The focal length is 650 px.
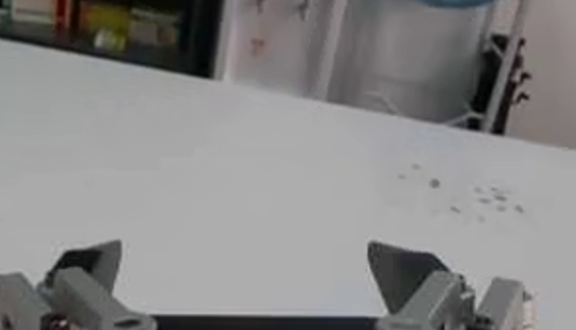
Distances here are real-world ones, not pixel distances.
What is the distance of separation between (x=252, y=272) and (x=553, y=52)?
5.969 feet

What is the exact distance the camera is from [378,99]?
205.1cm

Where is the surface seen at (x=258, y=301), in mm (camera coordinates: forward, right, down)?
(386, -19, 79)

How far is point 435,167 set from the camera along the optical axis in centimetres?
60.7

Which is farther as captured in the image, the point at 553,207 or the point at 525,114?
the point at 525,114

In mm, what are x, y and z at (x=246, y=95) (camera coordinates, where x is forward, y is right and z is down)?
(686, -46, -75)

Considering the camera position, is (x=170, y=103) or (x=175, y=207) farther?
(x=170, y=103)

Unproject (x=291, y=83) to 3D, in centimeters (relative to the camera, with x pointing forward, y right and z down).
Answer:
(170.1, 0.6, -21.7)

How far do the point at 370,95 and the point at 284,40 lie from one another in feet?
1.575

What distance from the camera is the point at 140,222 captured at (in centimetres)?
43.1

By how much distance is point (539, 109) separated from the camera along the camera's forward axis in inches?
81.45

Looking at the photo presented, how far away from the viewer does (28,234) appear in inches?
15.51

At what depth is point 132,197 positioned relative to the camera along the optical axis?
0.457m

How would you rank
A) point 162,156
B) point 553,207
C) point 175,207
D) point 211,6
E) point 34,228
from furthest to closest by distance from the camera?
1. point 211,6
2. point 553,207
3. point 162,156
4. point 175,207
5. point 34,228

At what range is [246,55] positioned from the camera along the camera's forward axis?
5.453 ft

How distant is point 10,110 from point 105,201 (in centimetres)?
16.6

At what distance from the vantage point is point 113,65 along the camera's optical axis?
69.4 centimetres

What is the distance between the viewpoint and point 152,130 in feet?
1.840

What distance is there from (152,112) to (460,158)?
297mm

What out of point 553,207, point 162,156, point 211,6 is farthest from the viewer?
point 211,6

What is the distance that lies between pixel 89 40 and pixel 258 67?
52.2 centimetres

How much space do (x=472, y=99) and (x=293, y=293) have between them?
1705mm

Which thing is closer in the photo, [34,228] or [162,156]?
[34,228]
